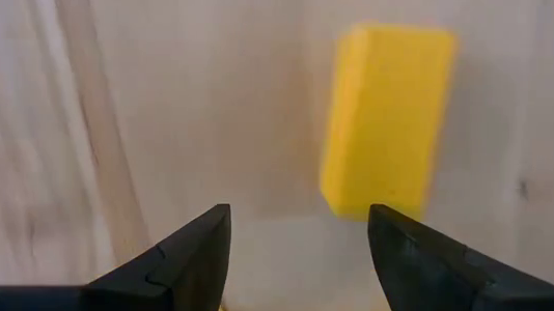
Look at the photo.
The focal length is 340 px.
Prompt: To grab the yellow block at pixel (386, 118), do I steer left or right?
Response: Measured against the claw, the yellow block at pixel (386, 118) lies right.

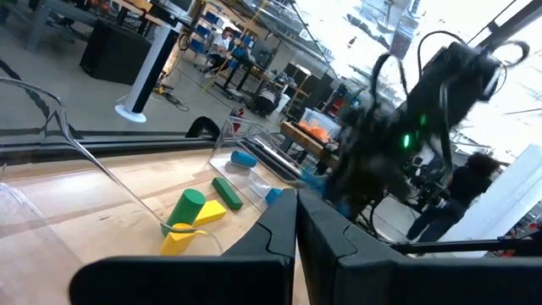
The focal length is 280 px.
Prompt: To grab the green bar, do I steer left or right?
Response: Measured against the claw, the green bar lies left.

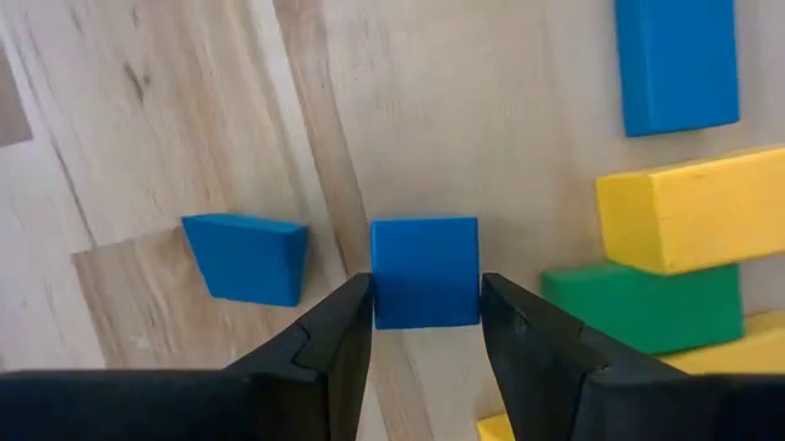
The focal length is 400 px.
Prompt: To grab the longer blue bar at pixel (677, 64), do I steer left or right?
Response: Measured against the claw, the longer blue bar at pixel (677, 64) lies right.

